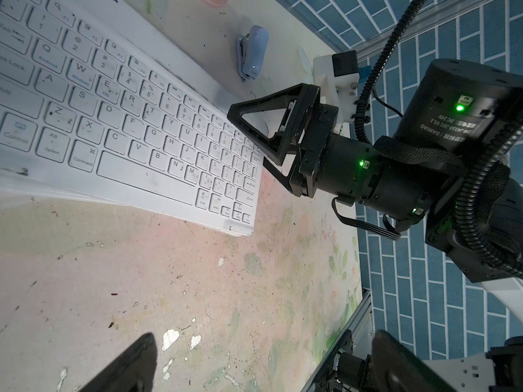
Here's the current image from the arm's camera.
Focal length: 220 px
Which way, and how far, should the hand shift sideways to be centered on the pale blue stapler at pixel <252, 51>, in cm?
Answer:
About 1.7 cm to the left.
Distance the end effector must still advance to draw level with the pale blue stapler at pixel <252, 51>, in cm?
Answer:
I'd say 30.6 cm.
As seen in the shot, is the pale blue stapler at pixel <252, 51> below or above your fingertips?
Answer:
In the shot, the pale blue stapler at pixel <252, 51> is above the fingertips.
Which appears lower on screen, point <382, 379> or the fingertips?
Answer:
Point <382, 379> is lower in the 2D image.
